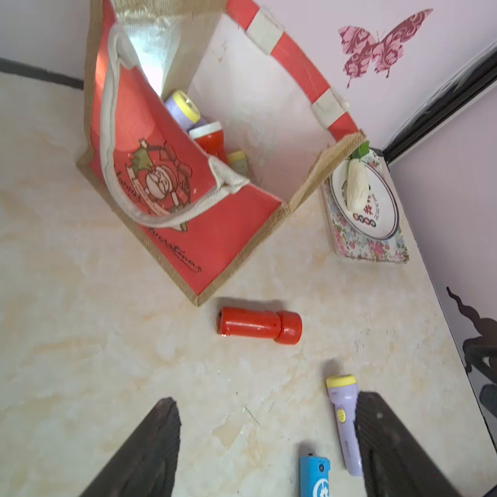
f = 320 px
- What left-right shift would put the TCP in line with the red flashlight? Measure in cm.
- 1.9 centimetres right
- How far does the TCP still need to travel forward to reach the level of the red flashlight? Measure in cm.
- Roughly 28.9 centimetres
